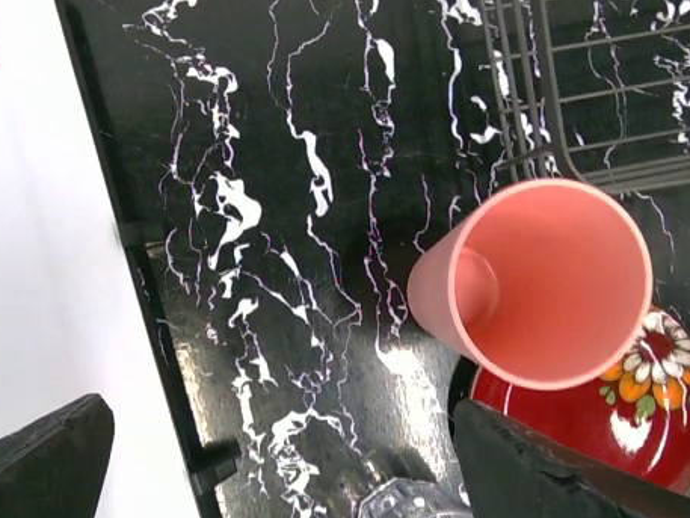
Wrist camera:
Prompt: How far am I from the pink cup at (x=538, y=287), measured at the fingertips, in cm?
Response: 21.7 cm

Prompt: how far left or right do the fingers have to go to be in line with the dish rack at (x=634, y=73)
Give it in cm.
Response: right by 21.7 cm

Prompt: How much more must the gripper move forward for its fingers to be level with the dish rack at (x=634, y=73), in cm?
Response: 28.5 cm

